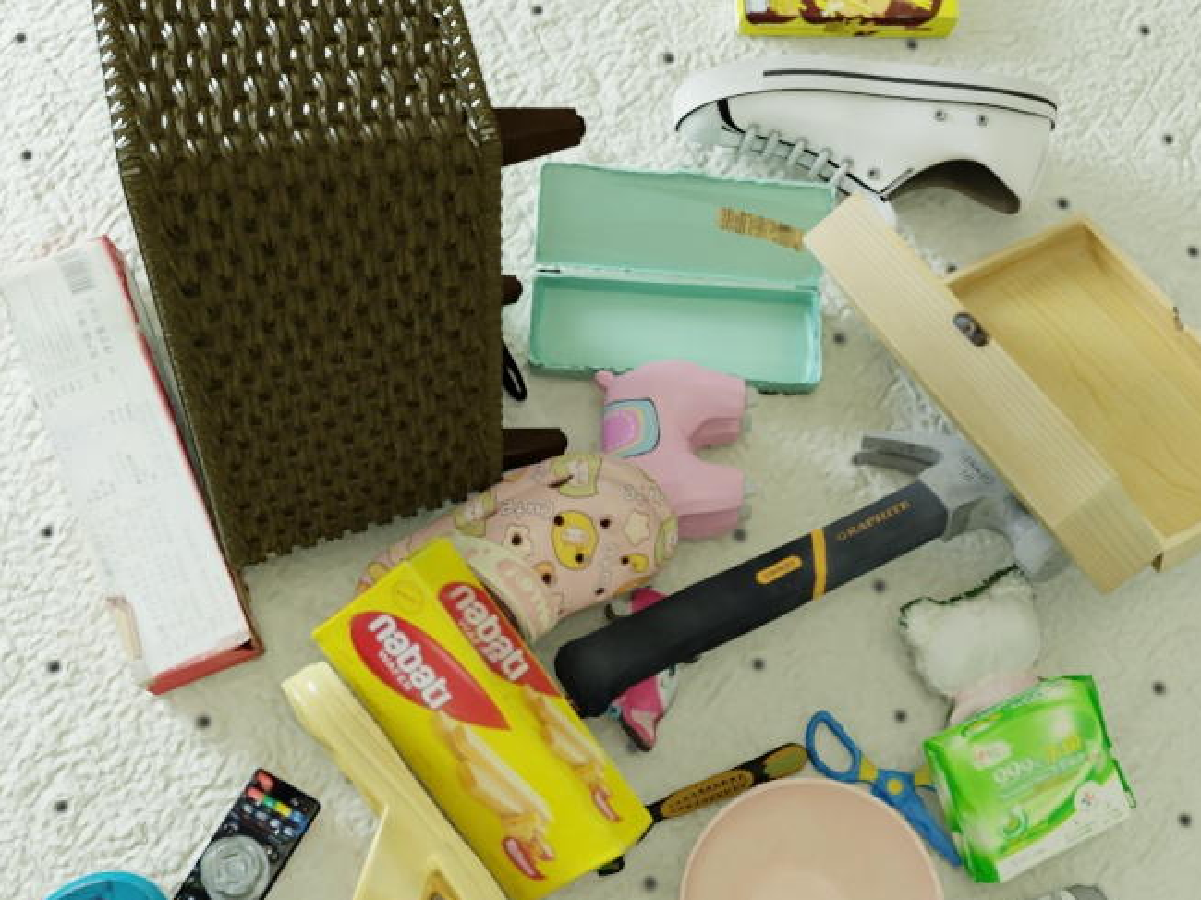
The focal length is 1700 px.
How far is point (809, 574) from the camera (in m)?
0.981
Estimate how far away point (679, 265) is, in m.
1.038
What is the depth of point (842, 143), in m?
1.040
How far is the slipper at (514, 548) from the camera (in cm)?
96.4
